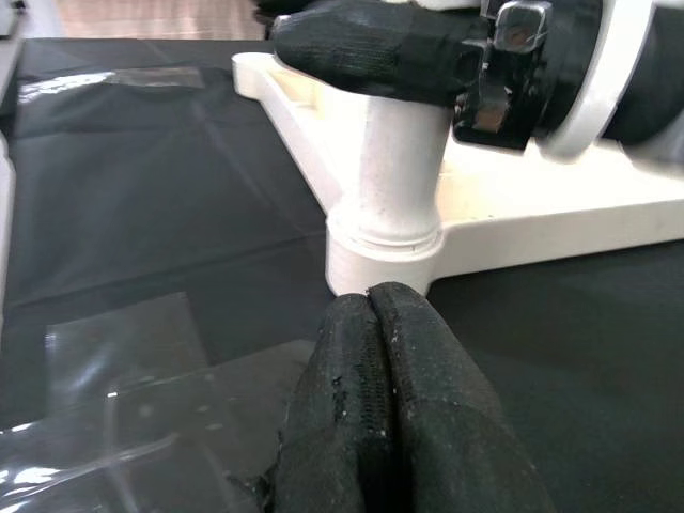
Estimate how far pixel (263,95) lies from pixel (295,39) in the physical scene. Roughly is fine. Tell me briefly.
In the real scene, pixel (295,39) and pixel (263,95) are separated by 293 millimetres, point to point.

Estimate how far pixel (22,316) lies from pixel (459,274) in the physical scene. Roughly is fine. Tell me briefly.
In the real scene, pixel (459,274) and pixel (22,316) are separated by 208 millimetres, point to point.

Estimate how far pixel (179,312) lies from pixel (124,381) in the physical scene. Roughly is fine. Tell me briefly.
In the real scene, pixel (124,381) and pixel (179,312) are separated by 40 millimetres, point to point.

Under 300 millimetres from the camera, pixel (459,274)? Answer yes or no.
yes

